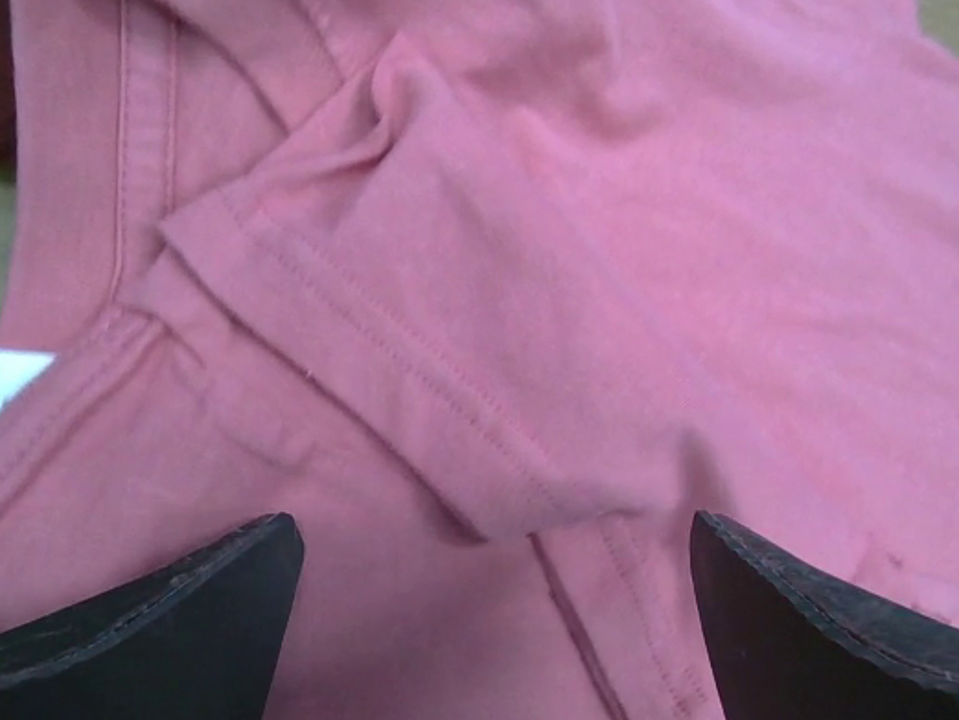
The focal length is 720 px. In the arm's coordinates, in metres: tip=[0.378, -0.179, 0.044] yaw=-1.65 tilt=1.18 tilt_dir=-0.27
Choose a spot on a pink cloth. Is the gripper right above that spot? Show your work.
Pink cloth: pixel (486, 288)
Going straight down, the gripper lands at: (478, 534)
Error right in the image: about -0.004 m
Error up in the image: about 0.051 m
Image right, in the arm's axes = (cos(yaw), sin(yaw)) = (cos(-1.65), sin(-1.65)) = (-0.079, -0.997)
Image up, in the arm's axes = (-sin(yaw), cos(yaw)) = (0.997, -0.079)
Move = error right * image right + error up * image up = -0.004 * (-0.079, -0.997) + 0.051 * (0.997, -0.079) = (0.051, 0.000) m
New position = tip + move = (0.378, -0.179) + (0.051, 0.000) = (0.429, -0.179) m
Length of the move = sqrt(0.051^2 + 0.000^2) = 0.051 m
Lined up (within 0.02 m)? 0.051 >= 0.02, so no
